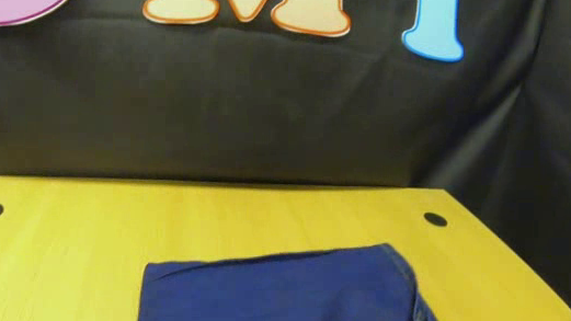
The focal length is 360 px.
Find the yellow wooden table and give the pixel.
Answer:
(12, 294)

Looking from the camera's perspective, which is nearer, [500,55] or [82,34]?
[82,34]

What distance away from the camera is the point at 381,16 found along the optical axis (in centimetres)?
54.9

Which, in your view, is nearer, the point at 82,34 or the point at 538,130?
the point at 82,34

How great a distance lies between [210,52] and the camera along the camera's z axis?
50.9 centimetres

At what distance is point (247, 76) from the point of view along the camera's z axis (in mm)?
544

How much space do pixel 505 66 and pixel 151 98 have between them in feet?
2.345

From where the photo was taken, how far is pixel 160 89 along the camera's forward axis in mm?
516

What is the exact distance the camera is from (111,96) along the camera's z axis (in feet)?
1.636

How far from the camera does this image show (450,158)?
0.726m

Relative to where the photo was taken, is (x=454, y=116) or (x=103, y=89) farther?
(x=454, y=116)

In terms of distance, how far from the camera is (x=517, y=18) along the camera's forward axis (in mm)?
600

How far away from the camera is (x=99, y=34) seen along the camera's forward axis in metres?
0.447

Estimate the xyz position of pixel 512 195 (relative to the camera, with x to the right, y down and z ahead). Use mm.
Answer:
(524, 73, 683)

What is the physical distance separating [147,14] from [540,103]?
78.7 cm

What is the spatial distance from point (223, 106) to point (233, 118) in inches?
1.19

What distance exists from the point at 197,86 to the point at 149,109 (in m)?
0.088

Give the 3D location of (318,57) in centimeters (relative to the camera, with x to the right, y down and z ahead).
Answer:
(5.7, -19.5, 55.9)
